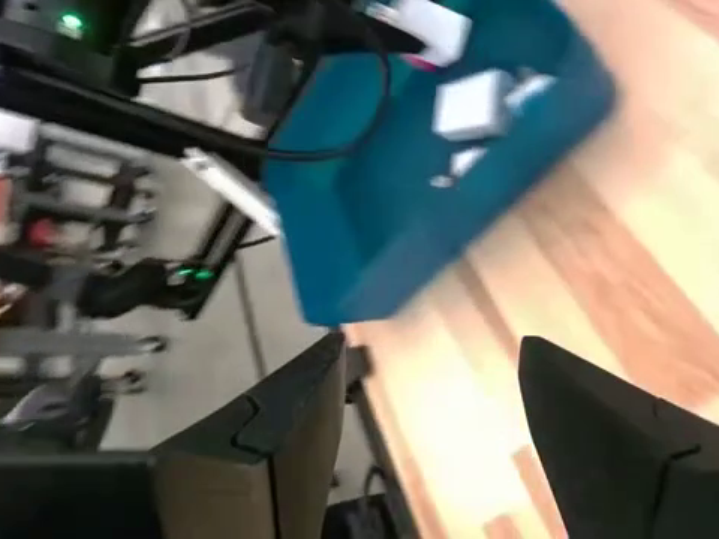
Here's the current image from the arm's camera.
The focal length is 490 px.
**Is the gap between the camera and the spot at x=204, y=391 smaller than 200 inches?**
yes

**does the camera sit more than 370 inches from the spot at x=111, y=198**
no

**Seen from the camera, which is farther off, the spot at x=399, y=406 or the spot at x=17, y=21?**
the spot at x=399, y=406

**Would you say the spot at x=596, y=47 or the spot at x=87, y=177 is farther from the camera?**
the spot at x=87, y=177

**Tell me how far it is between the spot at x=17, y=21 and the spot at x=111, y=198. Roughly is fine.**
158 inches

